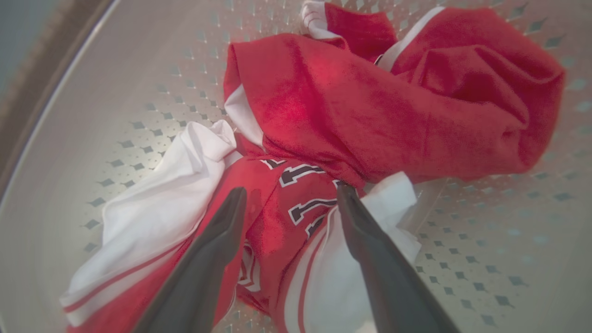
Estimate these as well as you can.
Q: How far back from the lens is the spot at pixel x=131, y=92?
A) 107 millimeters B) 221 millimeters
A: A)
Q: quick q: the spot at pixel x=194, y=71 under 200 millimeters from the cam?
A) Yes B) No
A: A)
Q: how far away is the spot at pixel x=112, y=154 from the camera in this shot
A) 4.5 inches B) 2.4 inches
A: A)
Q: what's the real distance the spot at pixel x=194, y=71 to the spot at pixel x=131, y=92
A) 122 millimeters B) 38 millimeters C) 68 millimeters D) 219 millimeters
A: B)
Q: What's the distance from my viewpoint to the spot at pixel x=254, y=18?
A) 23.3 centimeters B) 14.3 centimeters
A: B)
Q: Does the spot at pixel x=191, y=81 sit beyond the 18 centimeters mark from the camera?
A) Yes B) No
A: B)
